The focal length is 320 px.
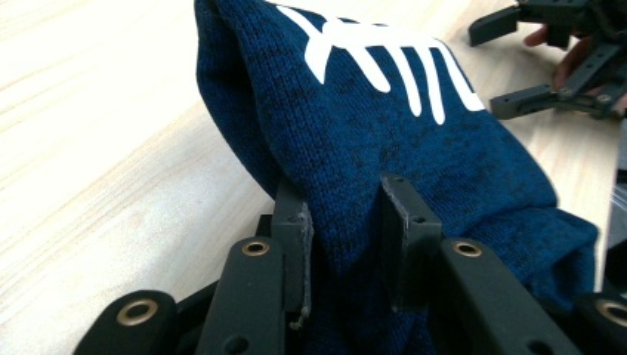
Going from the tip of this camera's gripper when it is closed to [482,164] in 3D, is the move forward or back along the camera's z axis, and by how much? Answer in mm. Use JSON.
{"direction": "forward", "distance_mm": 50}

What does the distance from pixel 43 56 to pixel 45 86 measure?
0.02m

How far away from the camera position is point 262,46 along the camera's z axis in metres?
0.09

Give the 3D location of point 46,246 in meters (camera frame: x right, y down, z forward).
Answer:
(-0.127, 0.033, 0.152)

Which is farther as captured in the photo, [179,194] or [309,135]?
[179,194]

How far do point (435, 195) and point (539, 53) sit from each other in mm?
297

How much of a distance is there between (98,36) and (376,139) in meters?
0.21

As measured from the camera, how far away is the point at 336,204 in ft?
0.29

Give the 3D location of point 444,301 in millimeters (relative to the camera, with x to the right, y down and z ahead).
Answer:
(28, 26, 67)

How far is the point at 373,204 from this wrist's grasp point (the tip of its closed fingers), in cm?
2.0

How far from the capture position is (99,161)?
17.6 centimetres

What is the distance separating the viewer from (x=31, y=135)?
6.85 inches

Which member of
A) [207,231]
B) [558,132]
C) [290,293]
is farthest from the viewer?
[558,132]

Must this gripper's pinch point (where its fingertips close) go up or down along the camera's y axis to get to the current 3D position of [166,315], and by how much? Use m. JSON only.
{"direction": "down", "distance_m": 0.017}

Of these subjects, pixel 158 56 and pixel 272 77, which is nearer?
pixel 272 77

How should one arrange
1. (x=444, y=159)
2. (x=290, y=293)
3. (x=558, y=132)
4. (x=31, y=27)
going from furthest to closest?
(x=558, y=132), (x=31, y=27), (x=444, y=159), (x=290, y=293)

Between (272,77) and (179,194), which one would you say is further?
(179,194)

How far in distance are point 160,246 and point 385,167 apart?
0.396 ft

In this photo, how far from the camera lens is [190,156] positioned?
19.0cm

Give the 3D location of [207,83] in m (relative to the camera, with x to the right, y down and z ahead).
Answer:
(-0.035, -0.031, 0.108)

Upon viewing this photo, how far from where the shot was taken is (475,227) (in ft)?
0.45

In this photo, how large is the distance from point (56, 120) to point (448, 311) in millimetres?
217

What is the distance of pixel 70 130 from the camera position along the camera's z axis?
180 millimetres

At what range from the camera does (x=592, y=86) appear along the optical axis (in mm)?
226

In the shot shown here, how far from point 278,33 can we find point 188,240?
12.0 cm

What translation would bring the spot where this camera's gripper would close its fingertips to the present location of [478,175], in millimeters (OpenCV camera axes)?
(71, -7, 44)

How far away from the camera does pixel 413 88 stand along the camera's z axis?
158 millimetres
